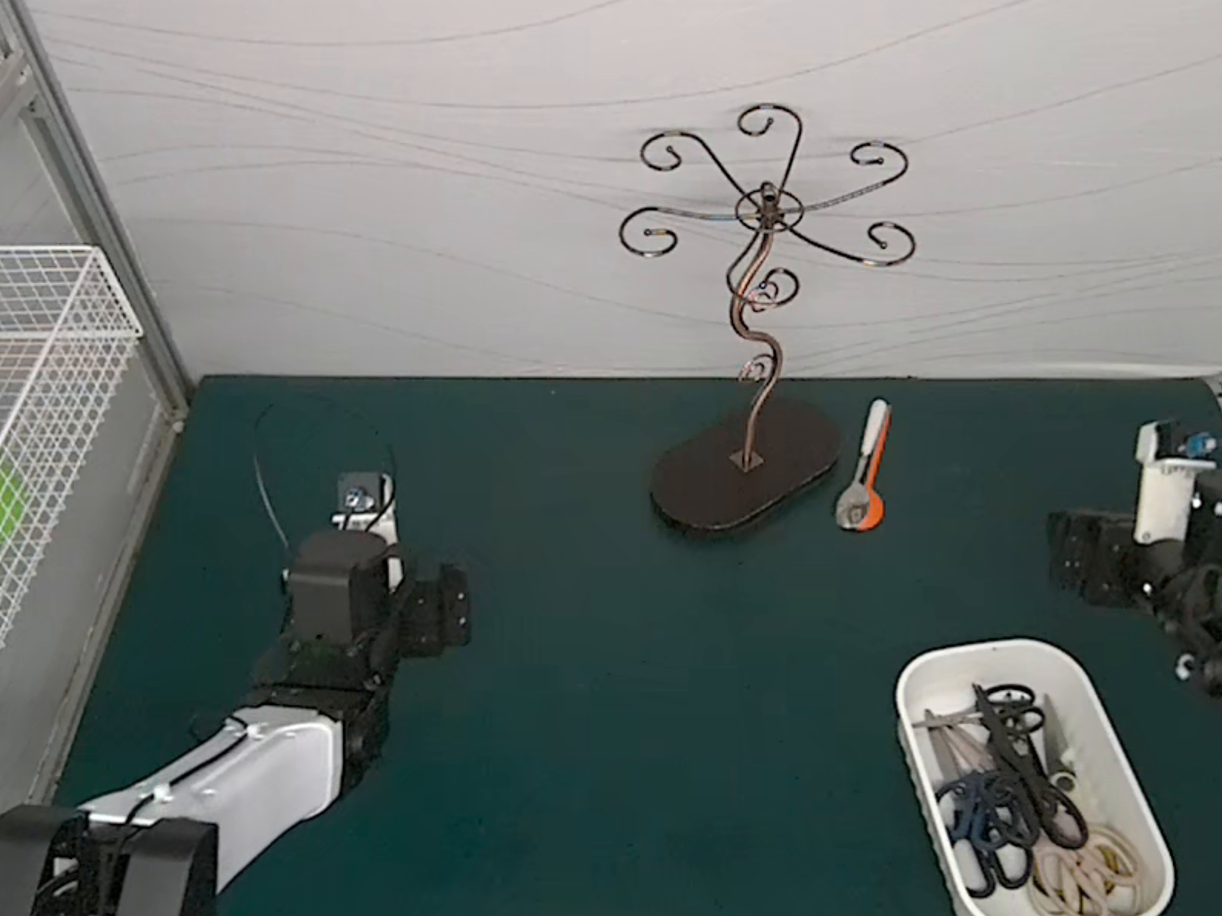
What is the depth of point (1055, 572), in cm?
87.2
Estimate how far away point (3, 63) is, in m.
0.935
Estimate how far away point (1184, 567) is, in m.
0.749
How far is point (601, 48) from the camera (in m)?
0.967
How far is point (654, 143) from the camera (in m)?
0.965
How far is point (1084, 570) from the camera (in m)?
0.846
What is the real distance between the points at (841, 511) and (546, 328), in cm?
37.1
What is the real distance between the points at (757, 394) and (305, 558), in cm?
50.3
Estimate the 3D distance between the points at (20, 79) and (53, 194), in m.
0.114
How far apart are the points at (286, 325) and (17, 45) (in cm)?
36.3
